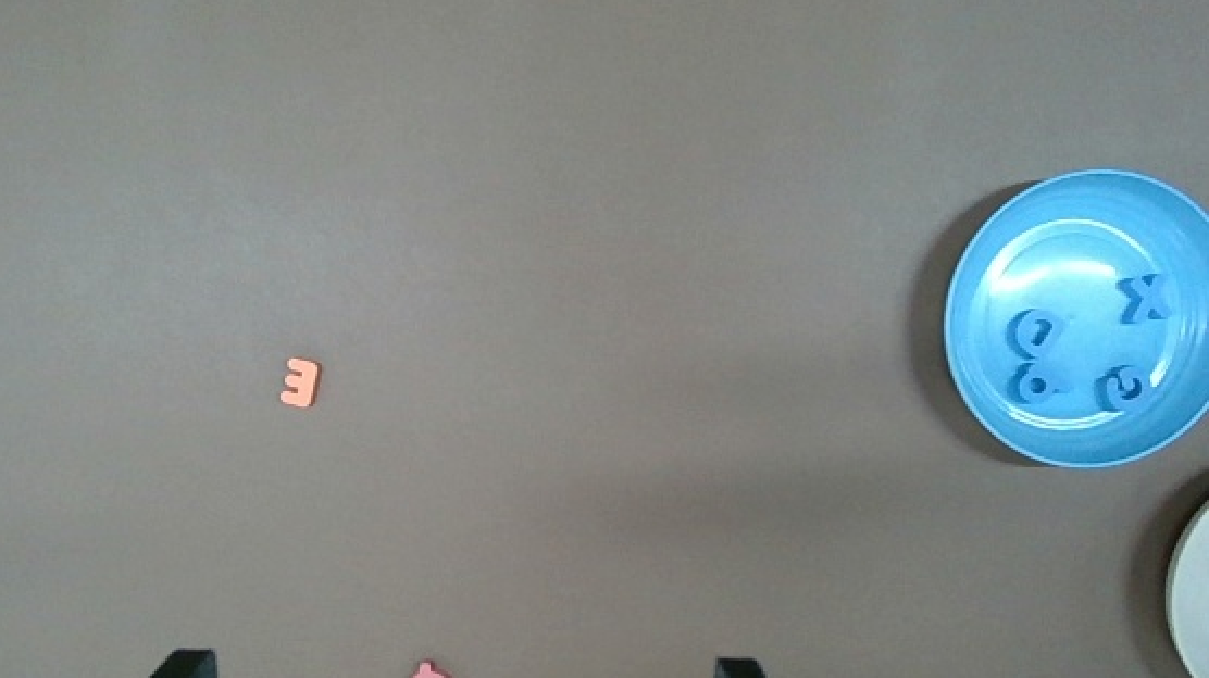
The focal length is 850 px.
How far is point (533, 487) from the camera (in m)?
0.590
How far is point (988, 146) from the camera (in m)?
0.569
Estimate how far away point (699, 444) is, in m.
0.587
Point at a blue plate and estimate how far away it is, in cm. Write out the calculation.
Position in the image: (1079, 259)
Endpoints: (1075, 172), (1075, 468)
Size in the image = 468 - 172 = 296 px
Physical size ≈ 19.7 cm
Depth = focal length · physical size / size in the image = 850 · 19.7 / 296 = 56.6 cm
